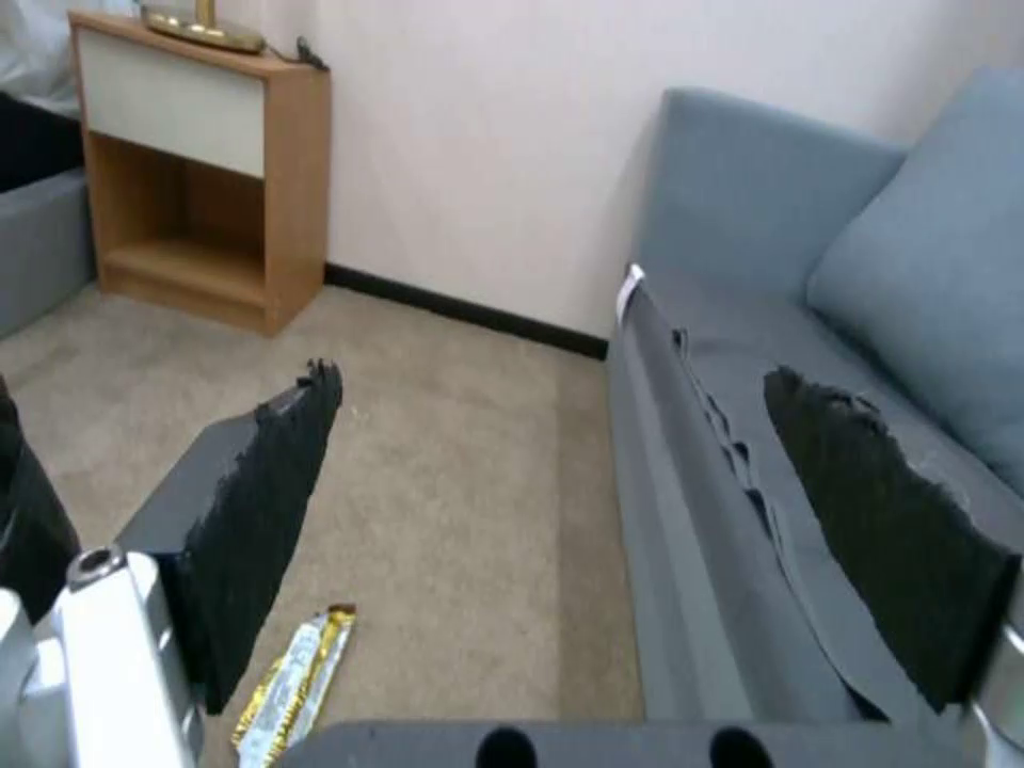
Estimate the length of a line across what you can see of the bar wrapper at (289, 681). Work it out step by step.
True size ≈ 7.1 cm
Edges: (267, 669), (322, 700)
Size in pixels = √((322 − 267)² + (700 − 669)²) = 63 px
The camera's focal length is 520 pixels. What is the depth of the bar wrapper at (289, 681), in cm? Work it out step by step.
Depth = focal length × true size ÷ size in pixels = 520 × 7.1 ÷ 63 = 58.6 cm
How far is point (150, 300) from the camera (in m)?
1.203
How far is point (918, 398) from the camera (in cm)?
84.4
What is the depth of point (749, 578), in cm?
47.5
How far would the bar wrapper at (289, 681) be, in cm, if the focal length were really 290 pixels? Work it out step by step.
Depth = focal length × true size ÷ size in pixels = 290 × 7.1 ÷ 63 = 32.7 cm
